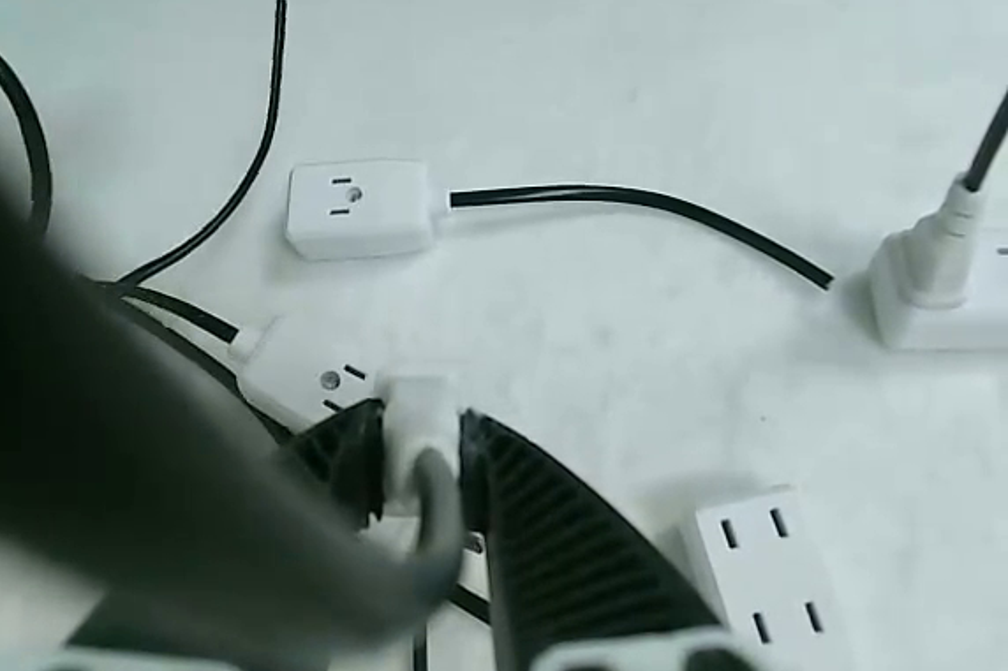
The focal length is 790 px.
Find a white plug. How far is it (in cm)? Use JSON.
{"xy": [351, 208], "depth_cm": 27.3}
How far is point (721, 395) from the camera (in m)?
0.24
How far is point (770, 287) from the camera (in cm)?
24.9
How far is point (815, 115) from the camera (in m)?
0.28
